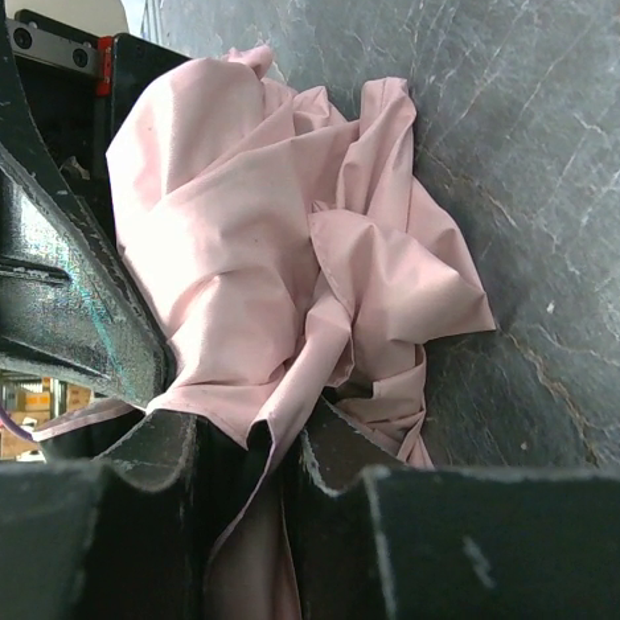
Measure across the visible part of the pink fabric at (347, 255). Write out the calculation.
Physical size ≈ 7.3 cm
Opposite edges: (145, 292), (460, 235)
Size in pixels = √((460 - 145)² + (292 - 235)²) = 320 px
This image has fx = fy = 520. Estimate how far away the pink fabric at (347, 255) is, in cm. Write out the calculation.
Distance from the camera = focal length × physical size / size in pixels = 520 × 7.3 / 320 = 11.9 cm
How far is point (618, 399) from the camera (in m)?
0.09
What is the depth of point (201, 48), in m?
0.35
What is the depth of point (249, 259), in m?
0.11
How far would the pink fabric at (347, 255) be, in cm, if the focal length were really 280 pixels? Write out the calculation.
Distance from the camera = focal length × physical size / size in pixels = 280 × 7.3 / 320 = 6.4 cm
